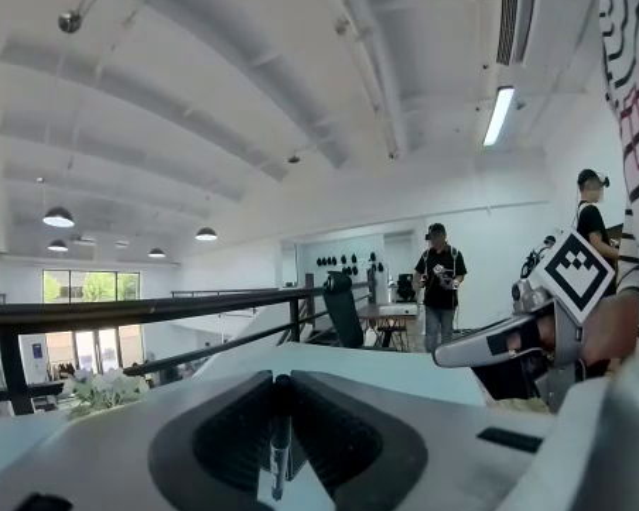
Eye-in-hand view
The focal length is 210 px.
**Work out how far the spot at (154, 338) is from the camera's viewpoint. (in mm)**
5949 millimetres

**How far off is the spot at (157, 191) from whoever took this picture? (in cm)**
445.0 centimetres

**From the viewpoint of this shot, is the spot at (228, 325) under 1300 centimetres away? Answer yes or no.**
yes

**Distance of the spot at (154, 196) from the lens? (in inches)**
181.1 inches

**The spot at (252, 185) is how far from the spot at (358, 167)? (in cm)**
287.4 centimetres

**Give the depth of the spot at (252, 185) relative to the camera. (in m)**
5.652 metres

